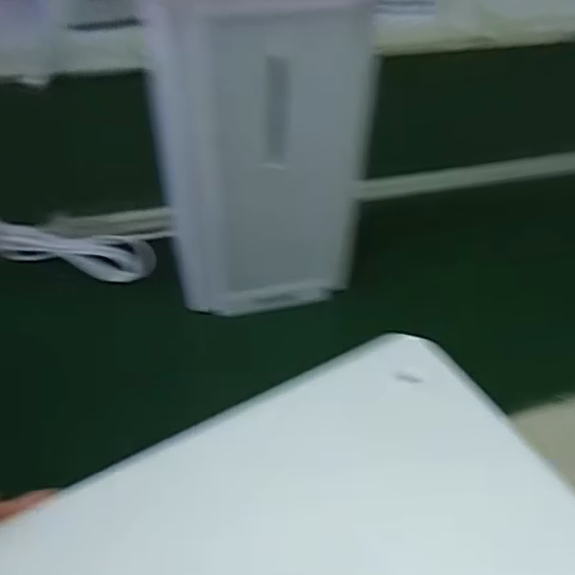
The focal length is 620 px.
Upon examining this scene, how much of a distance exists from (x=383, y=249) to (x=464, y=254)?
106 millimetres

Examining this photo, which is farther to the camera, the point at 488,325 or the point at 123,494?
the point at 488,325

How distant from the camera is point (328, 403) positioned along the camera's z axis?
22.1 cm

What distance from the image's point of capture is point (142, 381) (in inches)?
30.18

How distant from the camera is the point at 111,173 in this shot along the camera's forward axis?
115.7 centimetres

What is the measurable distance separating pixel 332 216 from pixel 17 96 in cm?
67.7

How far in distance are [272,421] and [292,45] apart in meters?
0.424

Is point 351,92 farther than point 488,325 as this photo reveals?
No

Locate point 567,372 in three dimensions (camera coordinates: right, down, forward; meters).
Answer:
(0.368, 0.111, 0.790)

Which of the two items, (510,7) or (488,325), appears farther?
(510,7)

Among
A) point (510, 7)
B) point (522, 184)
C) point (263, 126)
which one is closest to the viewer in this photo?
point (263, 126)

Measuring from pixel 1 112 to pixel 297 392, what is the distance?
1028mm

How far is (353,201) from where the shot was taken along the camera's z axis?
69.1cm

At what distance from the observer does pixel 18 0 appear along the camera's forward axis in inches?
48.33

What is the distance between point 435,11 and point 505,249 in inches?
29.09

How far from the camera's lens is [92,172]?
114.6cm

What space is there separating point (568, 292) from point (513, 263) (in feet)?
0.261

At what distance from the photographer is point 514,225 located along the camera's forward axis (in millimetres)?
792

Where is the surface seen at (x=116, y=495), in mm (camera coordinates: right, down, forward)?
(-53, 64, 189)

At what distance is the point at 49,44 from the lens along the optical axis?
1163 mm

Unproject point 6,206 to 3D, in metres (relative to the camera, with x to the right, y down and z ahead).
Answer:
(-0.463, -0.129, 1.083)

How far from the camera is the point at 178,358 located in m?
0.796

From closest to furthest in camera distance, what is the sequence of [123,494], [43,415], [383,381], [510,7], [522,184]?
1. [123,494]
2. [383,381]
3. [43,415]
4. [522,184]
5. [510,7]
